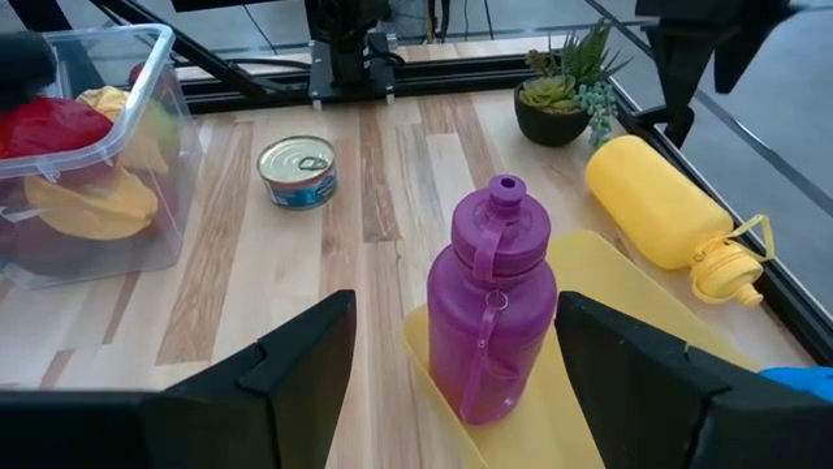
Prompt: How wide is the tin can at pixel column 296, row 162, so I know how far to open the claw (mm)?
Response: Maybe 80 mm.

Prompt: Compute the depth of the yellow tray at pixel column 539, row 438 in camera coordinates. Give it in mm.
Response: 307 mm, roughly.

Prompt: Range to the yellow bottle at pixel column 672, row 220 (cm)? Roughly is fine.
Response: Roughly 38 cm from the viewpoint.

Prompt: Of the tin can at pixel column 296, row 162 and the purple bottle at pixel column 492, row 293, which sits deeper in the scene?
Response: The tin can is deeper.

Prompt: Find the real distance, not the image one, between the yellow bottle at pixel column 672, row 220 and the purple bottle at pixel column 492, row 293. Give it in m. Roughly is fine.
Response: 0.26 m

